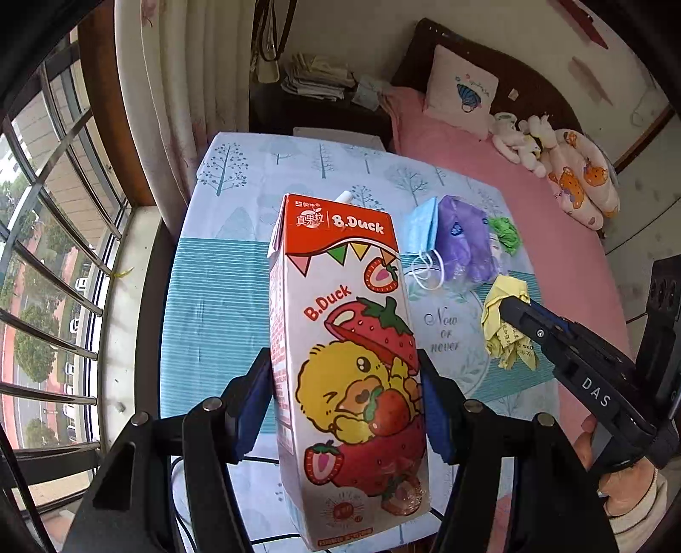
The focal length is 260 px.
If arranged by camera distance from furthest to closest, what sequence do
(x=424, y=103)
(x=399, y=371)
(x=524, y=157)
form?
1. (x=524, y=157)
2. (x=424, y=103)
3. (x=399, y=371)

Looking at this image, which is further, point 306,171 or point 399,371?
point 306,171

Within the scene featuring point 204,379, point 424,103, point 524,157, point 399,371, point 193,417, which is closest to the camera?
point 193,417

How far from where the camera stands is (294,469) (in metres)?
0.07

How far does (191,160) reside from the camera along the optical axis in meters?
0.51

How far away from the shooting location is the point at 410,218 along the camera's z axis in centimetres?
40.0

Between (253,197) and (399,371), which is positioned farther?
(253,197)

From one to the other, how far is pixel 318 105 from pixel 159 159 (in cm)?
62.7

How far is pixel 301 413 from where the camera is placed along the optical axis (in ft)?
0.24

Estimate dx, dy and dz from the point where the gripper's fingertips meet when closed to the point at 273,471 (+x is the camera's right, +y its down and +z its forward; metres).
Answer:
(-0.071, 0.163, 0.093)

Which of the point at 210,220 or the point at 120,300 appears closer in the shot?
the point at 210,220

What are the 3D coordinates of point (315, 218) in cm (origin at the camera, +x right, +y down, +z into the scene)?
(-1.0, -2.8, 10.4)

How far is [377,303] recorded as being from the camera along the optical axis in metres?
0.10

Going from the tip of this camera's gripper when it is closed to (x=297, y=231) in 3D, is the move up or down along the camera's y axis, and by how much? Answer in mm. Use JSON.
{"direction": "up", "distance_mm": 56}

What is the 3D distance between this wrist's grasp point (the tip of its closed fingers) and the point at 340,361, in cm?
4.7

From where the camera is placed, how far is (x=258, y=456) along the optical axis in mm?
227

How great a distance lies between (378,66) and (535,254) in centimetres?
110.6

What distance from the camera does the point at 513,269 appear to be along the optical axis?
1.464ft

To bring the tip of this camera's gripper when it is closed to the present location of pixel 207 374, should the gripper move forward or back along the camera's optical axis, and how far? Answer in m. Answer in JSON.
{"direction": "forward", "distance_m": 0.117}

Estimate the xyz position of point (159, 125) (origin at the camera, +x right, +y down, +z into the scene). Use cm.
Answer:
(-37.3, -33.6, 37.1)

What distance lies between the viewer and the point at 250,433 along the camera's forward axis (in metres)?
0.07

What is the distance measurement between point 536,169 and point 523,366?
1306mm

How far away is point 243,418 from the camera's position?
0.230 ft

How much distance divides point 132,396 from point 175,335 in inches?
17.38

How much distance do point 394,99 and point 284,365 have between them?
1.18m

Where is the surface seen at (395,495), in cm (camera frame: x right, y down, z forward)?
(2.0, 7.5, 7.1)

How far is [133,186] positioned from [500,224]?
0.93 meters
